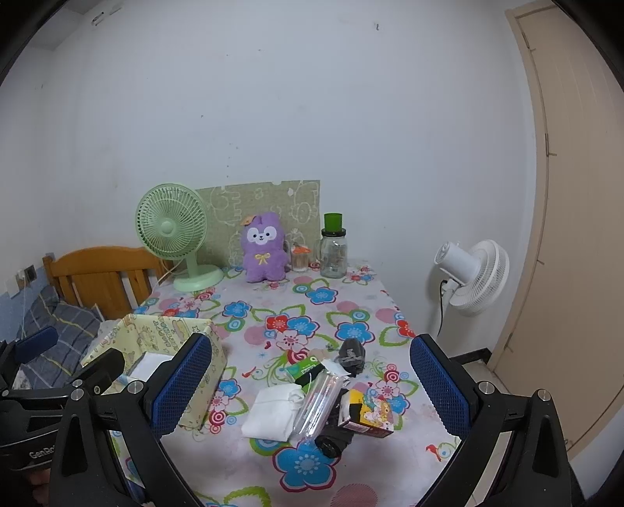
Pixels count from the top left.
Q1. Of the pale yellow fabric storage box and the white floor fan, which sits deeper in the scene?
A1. the white floor fan

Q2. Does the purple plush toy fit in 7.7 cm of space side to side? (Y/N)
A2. N

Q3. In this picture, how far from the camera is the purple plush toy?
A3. roughly 69.7 cm

